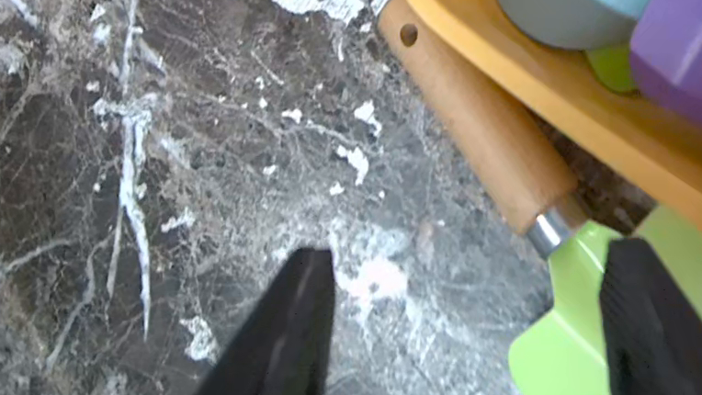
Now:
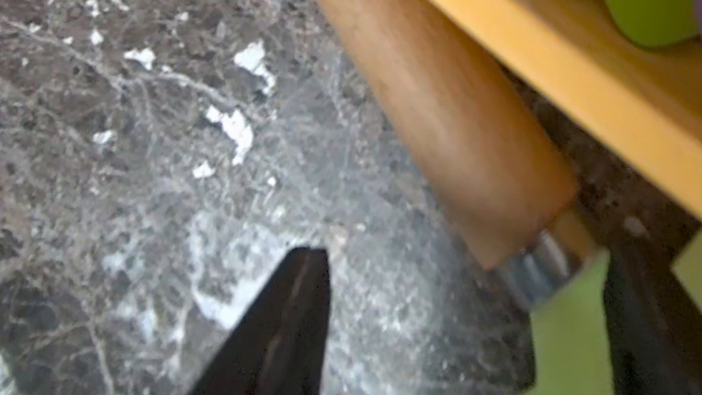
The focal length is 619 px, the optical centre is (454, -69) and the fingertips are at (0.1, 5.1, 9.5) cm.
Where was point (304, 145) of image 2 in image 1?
[402, 169]
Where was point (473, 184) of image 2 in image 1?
[508, 187]
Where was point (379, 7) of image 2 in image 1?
[447, 72]
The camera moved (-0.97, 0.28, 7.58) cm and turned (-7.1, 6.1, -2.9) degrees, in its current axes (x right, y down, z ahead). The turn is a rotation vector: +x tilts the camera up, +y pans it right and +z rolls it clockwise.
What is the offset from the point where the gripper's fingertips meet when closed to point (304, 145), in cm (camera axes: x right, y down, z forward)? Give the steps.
Same point in image 1: (402, 169)
Lens distortion: small, but non-square pixels can throw off triangulation
Depth ≈ 14.0 cm
Right of the camera ≈ -3.4 cm
Down from the camera ≈ 4.5 cm
Offset = (right, down, depth) - fingertips = (-3.4, 4.5, 14.0) - (0.1, 5.1, 9.5) = (-3.5, -0.6, 4.5) cm
If I closed now, would that point be between the fingertips? no
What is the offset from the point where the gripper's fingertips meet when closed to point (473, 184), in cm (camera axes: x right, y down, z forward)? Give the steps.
Same point in image 1: (508, 187)
Lens distortion: small, but non-square pixels can throw off triangulation
Depth ≈ 10.6 cm
Right of the camera ≈ 0.3 cm
Down from the camera ≈ 4.0 cm
Offset = (right, down, depth) - fingertips = (0.3, 4.0, 10.6) - (0.1, 5.1, 9.5) = (0.2, -1.1, 1.1) cm
If I closed now, would that point be between the fingertips? maybe
